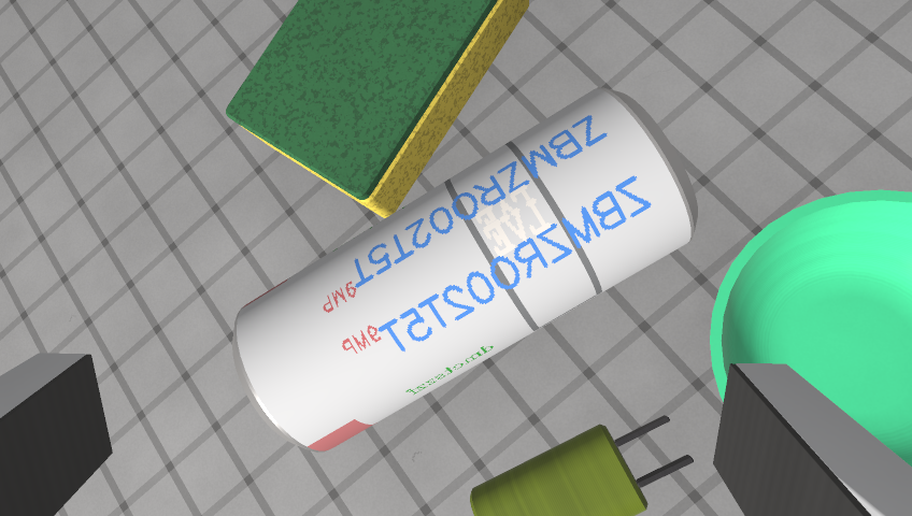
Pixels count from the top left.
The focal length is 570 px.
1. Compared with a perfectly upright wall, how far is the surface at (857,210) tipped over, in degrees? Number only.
23
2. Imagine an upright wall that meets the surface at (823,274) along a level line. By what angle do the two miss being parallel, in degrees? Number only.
66
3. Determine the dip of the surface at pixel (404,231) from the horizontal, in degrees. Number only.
28
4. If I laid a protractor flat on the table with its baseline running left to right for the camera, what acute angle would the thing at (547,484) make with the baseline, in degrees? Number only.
27
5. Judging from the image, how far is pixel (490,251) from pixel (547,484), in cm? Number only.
7.3
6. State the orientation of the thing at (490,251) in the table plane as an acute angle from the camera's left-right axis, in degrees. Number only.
29
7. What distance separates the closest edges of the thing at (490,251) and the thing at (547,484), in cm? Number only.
3.3
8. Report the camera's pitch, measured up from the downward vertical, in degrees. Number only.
17
